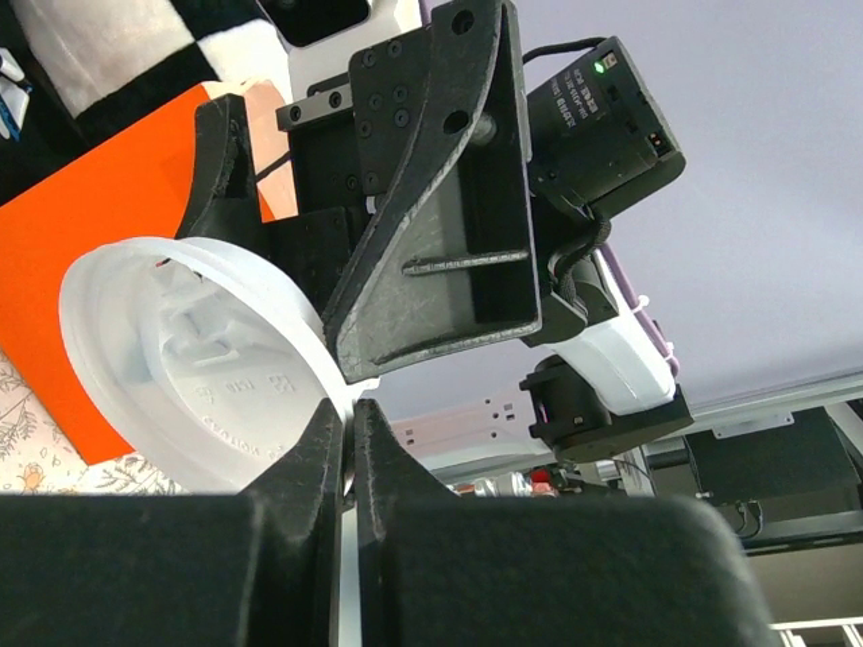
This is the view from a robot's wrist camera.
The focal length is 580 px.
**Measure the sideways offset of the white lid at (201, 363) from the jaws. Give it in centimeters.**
Left 4.5 centimeters

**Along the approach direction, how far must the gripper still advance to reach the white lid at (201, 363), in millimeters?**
Approx. 20 millimeters

